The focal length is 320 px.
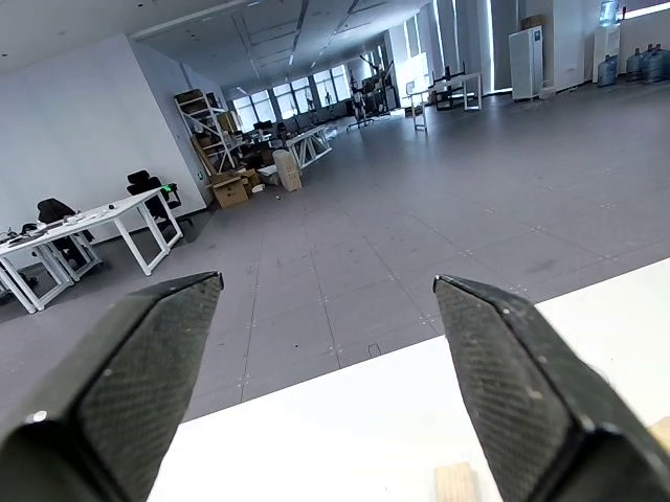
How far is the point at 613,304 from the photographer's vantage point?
45.4 centimetres

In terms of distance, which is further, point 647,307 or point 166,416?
point 647,307

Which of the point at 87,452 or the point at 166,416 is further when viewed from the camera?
the point at 166,416

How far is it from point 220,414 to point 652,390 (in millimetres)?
547

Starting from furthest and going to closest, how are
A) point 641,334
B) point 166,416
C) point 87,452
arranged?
point 641,334, point 166,416, point 87,452

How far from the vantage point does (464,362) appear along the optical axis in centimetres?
8.1

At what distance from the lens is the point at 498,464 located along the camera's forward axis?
64 mm

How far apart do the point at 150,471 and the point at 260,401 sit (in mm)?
458

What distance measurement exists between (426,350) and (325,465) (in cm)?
21.0

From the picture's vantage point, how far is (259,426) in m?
0.44

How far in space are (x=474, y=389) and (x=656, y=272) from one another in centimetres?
61.4

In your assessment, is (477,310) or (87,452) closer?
(87,452)

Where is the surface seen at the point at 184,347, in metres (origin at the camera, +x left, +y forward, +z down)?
(0.037, 0.078, 0.019)

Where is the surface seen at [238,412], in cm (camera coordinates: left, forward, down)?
(14.7, 47.5, 21.6)

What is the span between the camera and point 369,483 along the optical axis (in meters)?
0.34

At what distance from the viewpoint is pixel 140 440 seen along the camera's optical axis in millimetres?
60

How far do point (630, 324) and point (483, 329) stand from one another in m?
0.51

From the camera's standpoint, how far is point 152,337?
0.214 ft

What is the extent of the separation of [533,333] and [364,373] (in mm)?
438

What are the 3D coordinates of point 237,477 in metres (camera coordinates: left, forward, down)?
(0.122, 0.389, 0.256)

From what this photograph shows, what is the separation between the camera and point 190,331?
0.08 m

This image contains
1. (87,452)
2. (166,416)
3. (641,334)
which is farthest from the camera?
(641,334)

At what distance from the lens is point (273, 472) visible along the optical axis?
38.2 centimetres
